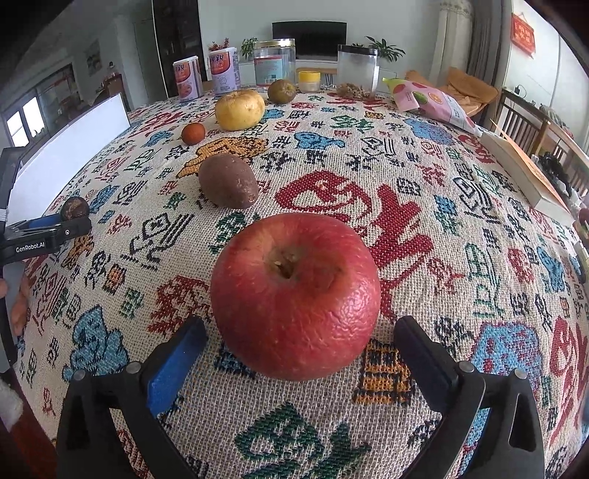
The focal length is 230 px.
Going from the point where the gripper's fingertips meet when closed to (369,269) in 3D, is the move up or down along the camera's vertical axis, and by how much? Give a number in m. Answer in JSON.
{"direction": "up", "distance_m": 0.031}

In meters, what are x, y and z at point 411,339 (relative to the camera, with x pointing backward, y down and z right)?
(-0.085, 0.037, 0.049)

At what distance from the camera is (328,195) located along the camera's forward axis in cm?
17.5

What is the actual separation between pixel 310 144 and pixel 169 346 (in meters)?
0.232

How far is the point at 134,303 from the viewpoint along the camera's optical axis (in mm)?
119

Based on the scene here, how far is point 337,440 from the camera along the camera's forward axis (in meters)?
0.077

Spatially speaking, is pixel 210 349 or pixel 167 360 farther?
pixel 210 349

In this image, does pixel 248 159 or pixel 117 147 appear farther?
pixel 117 147

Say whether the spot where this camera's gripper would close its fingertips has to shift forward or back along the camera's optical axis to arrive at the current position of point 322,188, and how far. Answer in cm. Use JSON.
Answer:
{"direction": "forward", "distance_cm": 5.1}

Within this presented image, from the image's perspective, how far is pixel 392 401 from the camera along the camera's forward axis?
0.283 ft

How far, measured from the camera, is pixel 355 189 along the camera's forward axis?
0.180 meters

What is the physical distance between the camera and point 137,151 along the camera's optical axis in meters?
0.264

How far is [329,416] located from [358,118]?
35.8 centimetres

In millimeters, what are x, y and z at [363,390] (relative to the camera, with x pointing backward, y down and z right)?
(-92, 66, 32)

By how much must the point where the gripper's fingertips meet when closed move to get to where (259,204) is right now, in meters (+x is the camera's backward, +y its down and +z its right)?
(-0.041, -0.074, -0.030)

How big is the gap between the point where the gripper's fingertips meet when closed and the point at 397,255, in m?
0.074

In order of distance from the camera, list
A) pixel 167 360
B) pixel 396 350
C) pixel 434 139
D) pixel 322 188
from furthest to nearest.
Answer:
1. pixel 434 139
2. pixel 322 188
3. pixel 396 350
4. pixel 167 360

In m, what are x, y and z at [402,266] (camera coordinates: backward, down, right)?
(-0.134, 0.008, 0.067)

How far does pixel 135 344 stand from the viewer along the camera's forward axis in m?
0.102

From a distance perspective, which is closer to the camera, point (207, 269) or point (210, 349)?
point (210, 349)

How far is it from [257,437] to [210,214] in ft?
0.499

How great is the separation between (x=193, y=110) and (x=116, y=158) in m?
0.189

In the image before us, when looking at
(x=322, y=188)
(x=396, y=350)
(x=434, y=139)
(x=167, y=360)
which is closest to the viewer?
(x=167, y=360)

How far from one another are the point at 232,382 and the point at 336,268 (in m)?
0.076

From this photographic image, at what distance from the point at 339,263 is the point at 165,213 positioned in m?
0.162

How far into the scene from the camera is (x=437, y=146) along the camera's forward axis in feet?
0.806

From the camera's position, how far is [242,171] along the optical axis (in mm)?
143
